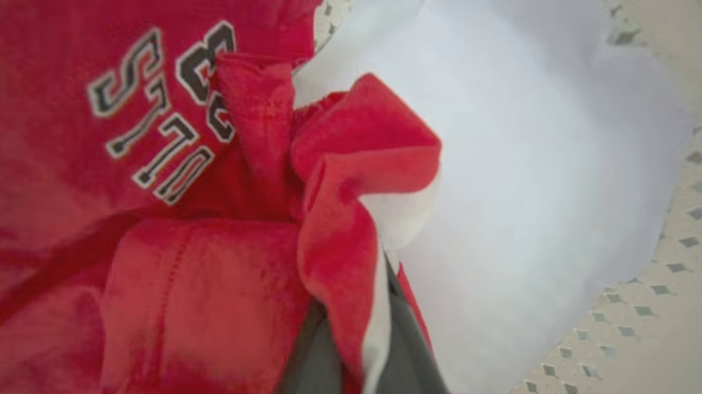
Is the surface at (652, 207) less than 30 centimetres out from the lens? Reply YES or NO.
YES
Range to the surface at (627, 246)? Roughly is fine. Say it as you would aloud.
fifteen centimetres
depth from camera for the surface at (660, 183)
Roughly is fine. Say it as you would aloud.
fourteen centimetres
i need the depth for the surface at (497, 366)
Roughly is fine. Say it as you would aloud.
seventeen centimetres
